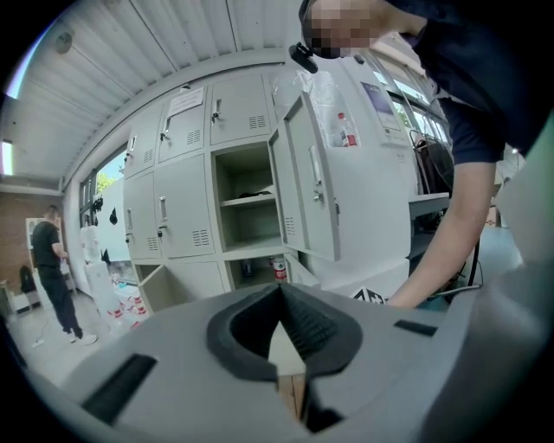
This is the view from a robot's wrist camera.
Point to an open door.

column 312, row 186

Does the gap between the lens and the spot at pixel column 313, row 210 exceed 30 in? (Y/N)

N

